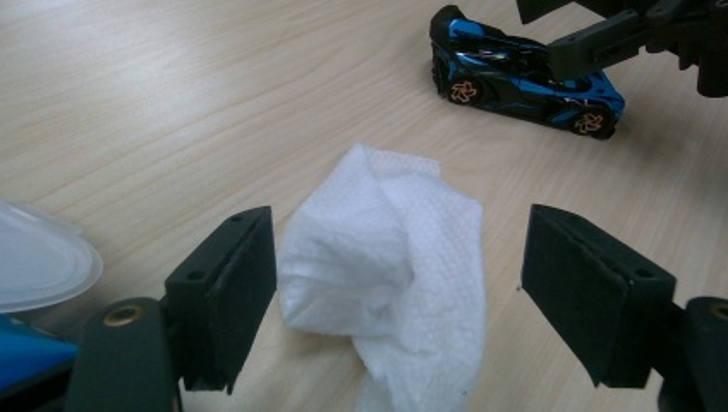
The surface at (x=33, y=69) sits 20.8 cm from the camera.
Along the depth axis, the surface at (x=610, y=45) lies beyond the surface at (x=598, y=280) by 11.4 cm.
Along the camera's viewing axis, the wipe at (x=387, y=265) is 12.6 cm out.
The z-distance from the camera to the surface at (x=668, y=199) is 23.8 cm.
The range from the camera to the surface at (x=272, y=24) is 27.2 cm.
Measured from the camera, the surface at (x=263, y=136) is 20.9 cm away.
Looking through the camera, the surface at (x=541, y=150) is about 24.5 cm away.
